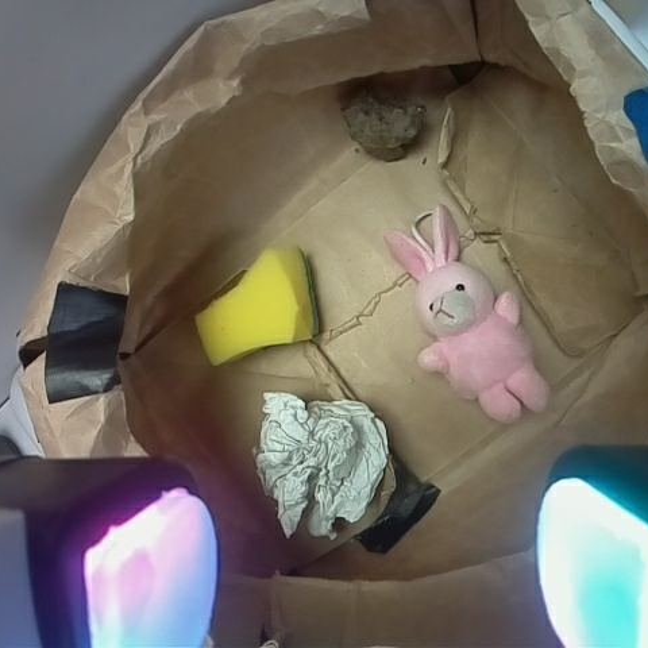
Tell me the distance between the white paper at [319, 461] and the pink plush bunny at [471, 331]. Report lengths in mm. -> Roughly 91 mm in a straight line.
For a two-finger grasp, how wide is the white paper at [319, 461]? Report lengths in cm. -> Approximately 6.0 cm.
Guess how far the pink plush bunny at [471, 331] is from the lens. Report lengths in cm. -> That's 20.4 cm.
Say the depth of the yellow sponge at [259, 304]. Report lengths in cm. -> About 20.8 cm from the camera.
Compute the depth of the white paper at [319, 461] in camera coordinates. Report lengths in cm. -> I'd say 20.3 cm.
